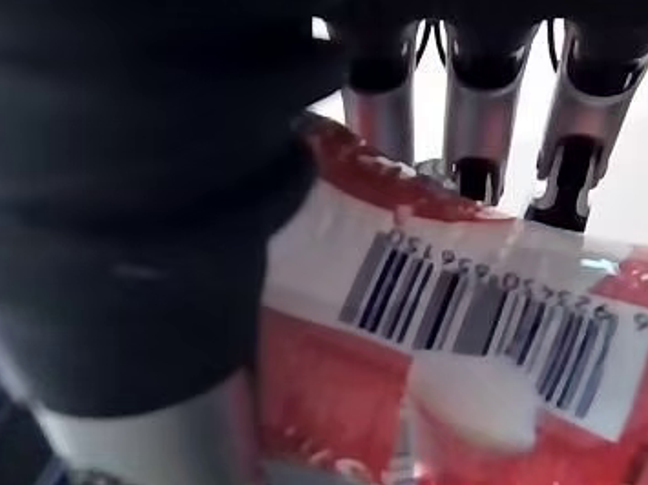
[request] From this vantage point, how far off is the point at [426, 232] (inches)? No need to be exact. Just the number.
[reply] 4
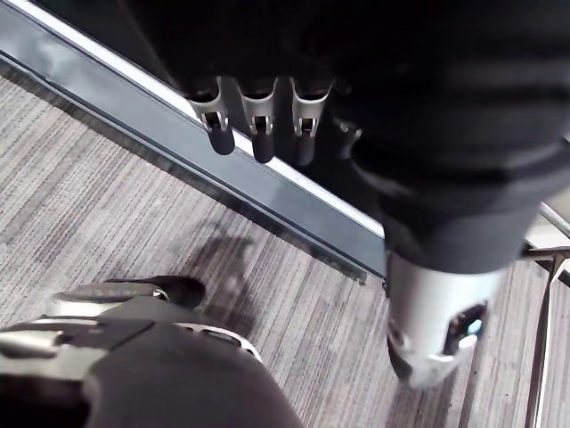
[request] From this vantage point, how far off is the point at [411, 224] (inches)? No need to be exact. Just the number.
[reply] 3
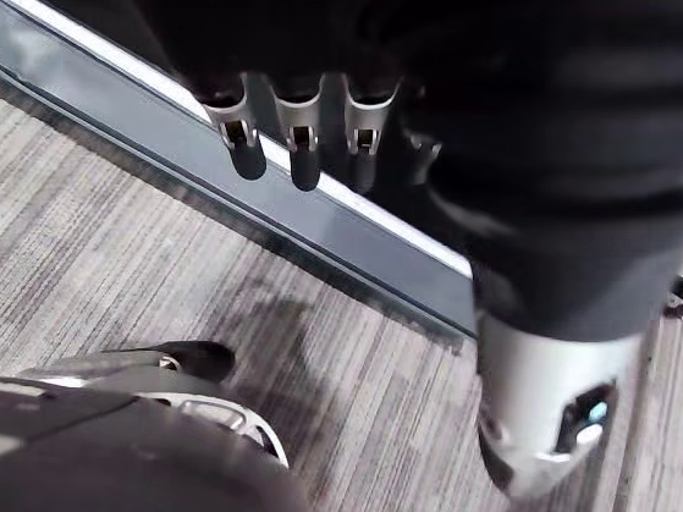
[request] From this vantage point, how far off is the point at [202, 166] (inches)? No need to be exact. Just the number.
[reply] 18
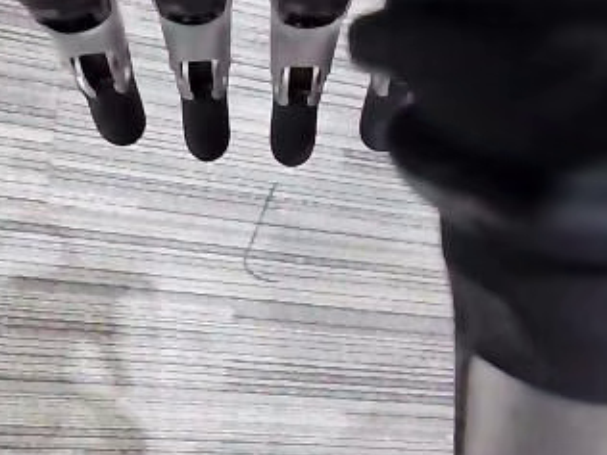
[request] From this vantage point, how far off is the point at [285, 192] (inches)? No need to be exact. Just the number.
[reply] 24
